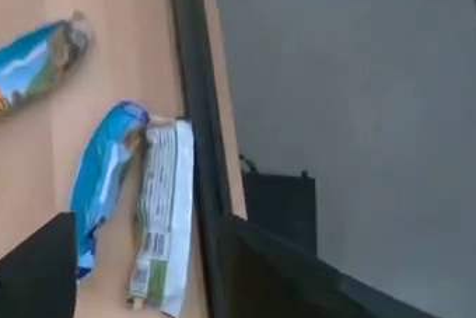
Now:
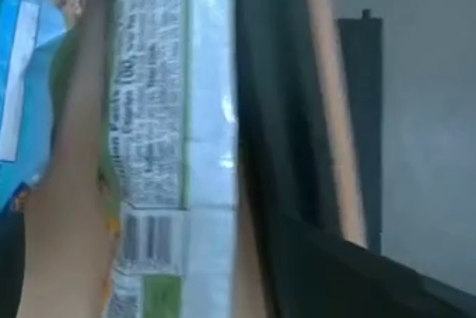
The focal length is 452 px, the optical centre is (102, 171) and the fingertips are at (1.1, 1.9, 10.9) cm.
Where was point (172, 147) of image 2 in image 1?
[167, 206]
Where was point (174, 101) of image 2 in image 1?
[168, 188]
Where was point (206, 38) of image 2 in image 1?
[182, 166]
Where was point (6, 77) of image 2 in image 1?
[105, 172]
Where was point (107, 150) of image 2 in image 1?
[139, 206]
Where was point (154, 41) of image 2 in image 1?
[163, 165]
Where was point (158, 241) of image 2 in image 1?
[158, 244]
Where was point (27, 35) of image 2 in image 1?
[115, 157]
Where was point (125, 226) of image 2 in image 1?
[145, 238]
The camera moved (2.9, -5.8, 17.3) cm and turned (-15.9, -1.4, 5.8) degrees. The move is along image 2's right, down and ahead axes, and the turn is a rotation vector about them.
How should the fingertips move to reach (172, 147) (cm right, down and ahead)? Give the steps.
Same point in image 1: (167, 206)
Lens distortion: small
Without the rotation = (167, 206) rotated by (15.9, 1.4, -5.8) degrees = (177, 72)
Shift in y = 72 - 147 = -75 px
Pixels from centre = 72 - 171 = -99 px
Depth = (focal length · move down - pixels from centre · move ahead) / shift = (452 · (-5.8) - (-99) · 17.3) / (-75) = (-2621.6 - (-1712.7)) / (-75) = -908.9 / (-75) = 12.1 cm
Right of the camera = (x - centre x) · depth / focal length = (172 - 102) · 12.1 / 452 = 1.9 cm
Down from the camera = (y - centre y) · depth / focal length = (147 - 171) · 12.1 / 452 = -0.6 cm
Offset = (right, down, depth) - fingertips = (1.9, -0.6, 12.1) - (1.1, 1.9, 10.9) = (0.8, -2.5, 1.2) cm
Would closing now pinch that exact spot? no
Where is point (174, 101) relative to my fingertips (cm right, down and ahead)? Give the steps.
Same point in image 1: (168, 188)
Lens distortion: small
Without the rotation = (168, 188) rotated by (15.9, 1.4, -5.8) degrees = (176, 53)
Shift in y = 53 - 101 = -48 px
Pixels from centre = 53 - 171 = -118 px
Depth = (focal length · move down - pixels from centre · move ahead) / shift = (452 · (-5.8) - (-118) · 17.3) / (-48) = (-2621.6 - (-2041.4)) / (-48) = -580.2 / (-48) = 12.1 cm
Right of the camera = (x - centre x) · depth / focal length = (174 - 102) · 12.1 / 452 = 1.9 cm
Down from the camera = (y - centre y) · depth / focal length = (101 - 171) · 12.1 / 452 = -1.9 cm
Offset = (right, down, depth) - fingertips = (1.9, -1.9, 12.1) - (1.1, 1.9, 10.9) = (0.8, -3.8, 1.2) cm
Would closing now pinch that exact spot? no
